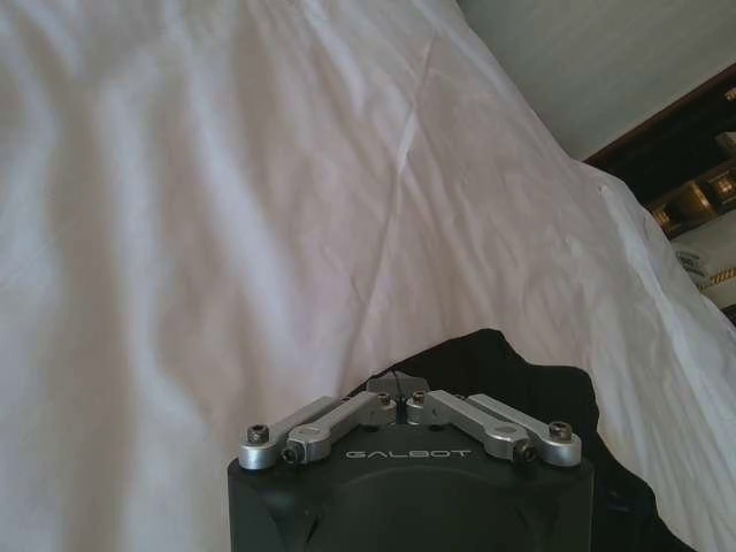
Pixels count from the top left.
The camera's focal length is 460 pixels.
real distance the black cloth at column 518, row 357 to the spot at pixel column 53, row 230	359 millimeters
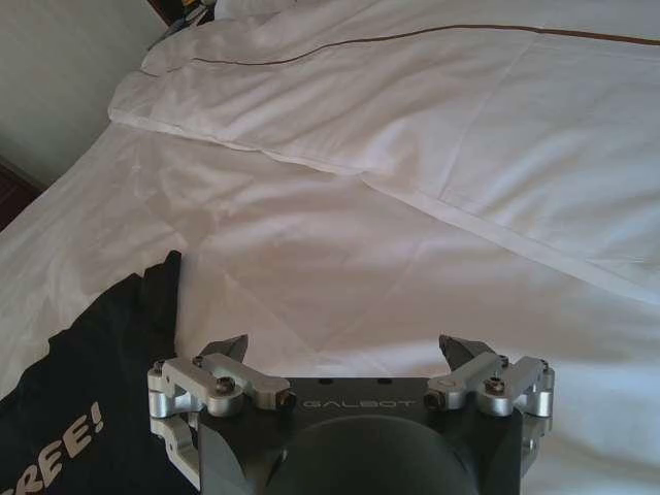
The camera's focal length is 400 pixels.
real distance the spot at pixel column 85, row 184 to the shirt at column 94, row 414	830 millimeters
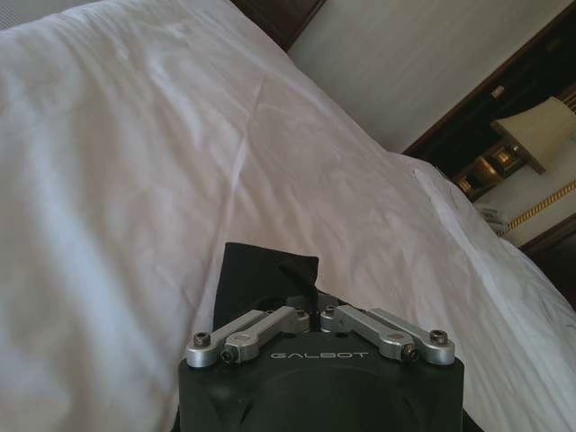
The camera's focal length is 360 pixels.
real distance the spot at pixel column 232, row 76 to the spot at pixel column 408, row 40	2788 millimeters
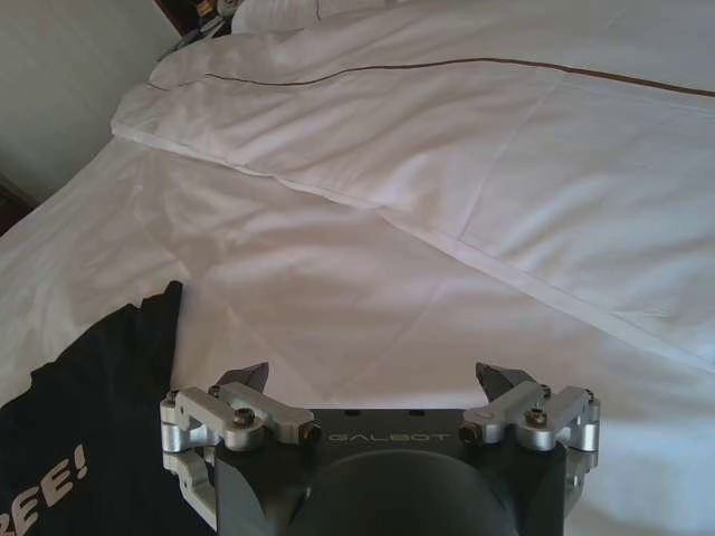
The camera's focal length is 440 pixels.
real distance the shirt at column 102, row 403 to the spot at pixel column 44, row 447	95 millimeters
